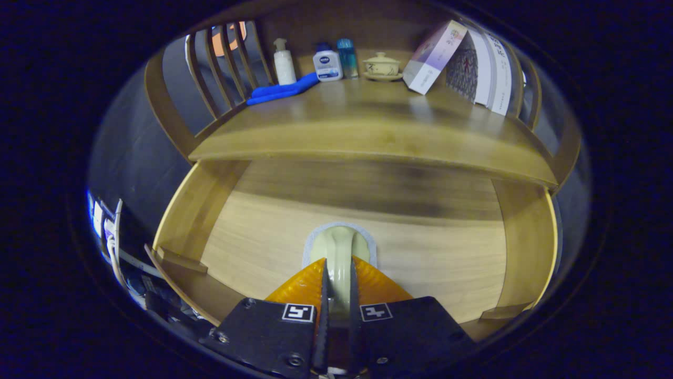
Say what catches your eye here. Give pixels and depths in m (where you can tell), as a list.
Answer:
- blue cloth (281, 90): 0.272 m
- white pump bottle (284, 63)
- worktop (368, 131): 0.147 m
- small teal bottle (347, 57)
- saucer (383, 78): 0.262 m
- blue cap (323, 47)

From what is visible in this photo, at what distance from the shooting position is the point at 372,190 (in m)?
0.246

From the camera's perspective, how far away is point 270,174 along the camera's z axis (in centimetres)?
29.8

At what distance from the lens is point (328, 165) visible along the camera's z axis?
11.45 inches

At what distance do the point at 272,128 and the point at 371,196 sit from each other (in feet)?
0.561

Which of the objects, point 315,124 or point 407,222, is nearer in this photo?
point 315,124

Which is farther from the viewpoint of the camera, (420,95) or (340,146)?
(420,95)

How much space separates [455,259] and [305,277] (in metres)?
0.183

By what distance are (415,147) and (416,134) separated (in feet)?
0.075

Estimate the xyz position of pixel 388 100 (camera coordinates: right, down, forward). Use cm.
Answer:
(6.5, -14.4, 19.5)

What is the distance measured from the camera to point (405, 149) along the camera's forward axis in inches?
4.93

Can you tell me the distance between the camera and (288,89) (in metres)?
0.269

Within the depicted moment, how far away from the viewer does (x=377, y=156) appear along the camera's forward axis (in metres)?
0.127

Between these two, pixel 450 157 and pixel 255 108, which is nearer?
pixel 450 157

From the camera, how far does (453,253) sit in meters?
0.167

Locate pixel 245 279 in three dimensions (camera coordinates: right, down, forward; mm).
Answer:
(-136, 143, 179)

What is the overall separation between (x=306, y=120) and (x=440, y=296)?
0.292m

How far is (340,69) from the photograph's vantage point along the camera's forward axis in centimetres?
29.4
